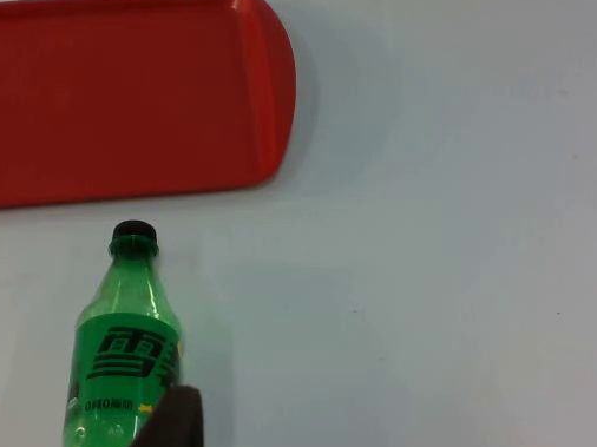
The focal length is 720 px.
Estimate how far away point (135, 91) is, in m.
0.604
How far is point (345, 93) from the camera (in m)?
0.595
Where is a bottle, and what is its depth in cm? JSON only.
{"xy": [125, 354], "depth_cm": 37.7}
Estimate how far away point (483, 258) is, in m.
0.480
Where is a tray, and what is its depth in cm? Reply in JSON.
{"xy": [138, 93], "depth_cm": 60.1}
